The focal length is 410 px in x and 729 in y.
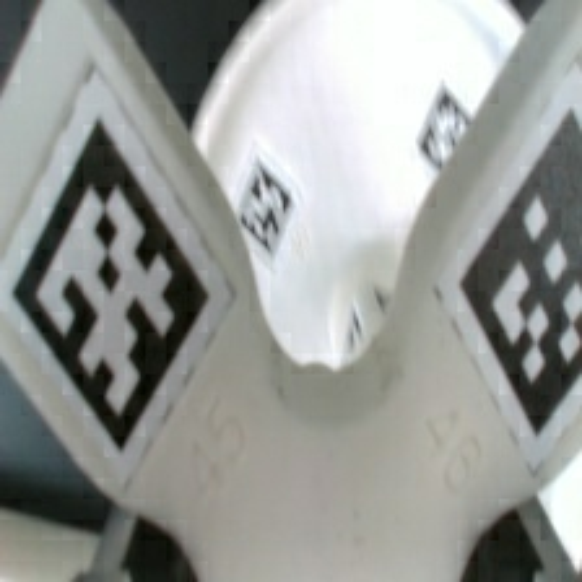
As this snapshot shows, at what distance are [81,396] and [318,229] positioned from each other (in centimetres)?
14.9

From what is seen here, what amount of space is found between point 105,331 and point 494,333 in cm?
5.8

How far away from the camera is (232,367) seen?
2.47 inches

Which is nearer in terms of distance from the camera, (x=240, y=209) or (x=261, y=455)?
(x=261, y=455)

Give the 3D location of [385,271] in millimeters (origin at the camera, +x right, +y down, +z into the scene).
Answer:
(46, -4, 206)

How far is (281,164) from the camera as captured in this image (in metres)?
0.195

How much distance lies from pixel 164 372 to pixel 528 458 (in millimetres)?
59

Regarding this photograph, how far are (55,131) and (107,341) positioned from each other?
0.018m

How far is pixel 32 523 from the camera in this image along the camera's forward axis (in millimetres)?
227

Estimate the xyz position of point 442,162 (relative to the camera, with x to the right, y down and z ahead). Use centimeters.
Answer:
(7.1, -3.3, 19.7)

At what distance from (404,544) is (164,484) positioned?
0.133 ft

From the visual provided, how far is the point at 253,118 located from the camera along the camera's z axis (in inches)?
7.51

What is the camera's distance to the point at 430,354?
0.063m

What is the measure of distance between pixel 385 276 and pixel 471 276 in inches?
5.81

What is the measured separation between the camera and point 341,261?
0.205 meters

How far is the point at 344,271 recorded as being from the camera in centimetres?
20.6

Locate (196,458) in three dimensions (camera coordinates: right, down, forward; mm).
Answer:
(-16, 15, 66)

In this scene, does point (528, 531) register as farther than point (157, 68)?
No

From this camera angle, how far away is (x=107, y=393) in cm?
6.2

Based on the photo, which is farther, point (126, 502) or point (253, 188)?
point (253, 188)

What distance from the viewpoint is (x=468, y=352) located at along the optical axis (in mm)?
63
